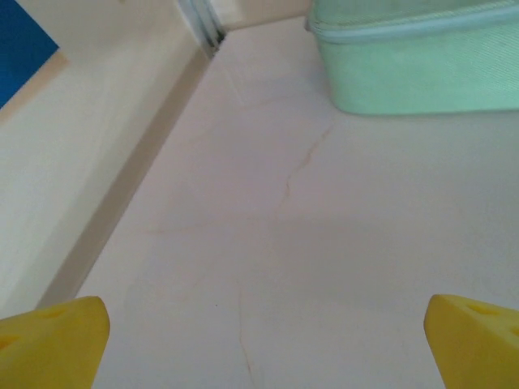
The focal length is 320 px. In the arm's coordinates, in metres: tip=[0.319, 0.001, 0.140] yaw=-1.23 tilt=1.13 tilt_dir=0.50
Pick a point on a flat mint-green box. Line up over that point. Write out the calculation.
Flat mint-green box: at (414, 69)
Going straight down, the gripper lands at: (334, 375)
Gap right in the image ≈ 0.094 m
Gap up in the image ≈ 0.185 m
Image right, in the arm's axes = (cos(yaw), sin(yaw)) = (cos(-1.23), sin(-1.23)) = (0.334, -0.942)
Image up, in the arm's axes = (-sin(yaw), cos(yaw)) = (0.942, 0.334)
Move = gap right * image right + gap up * image up = 0.094 * (0.334, -0.942) + 0.185 * (0.942, 0.334) = (0.206, -0.027) m
New position = tip + move = (0.319, 0.001) + (0.206, -0.027) = (0.525, -0.026) m
Length of the move = sqrt(0.206^2 + (-0.027)^2) = 0.208 m
Lined up before the move (within 0.02 m)? 0.208 >= 0.02, so no
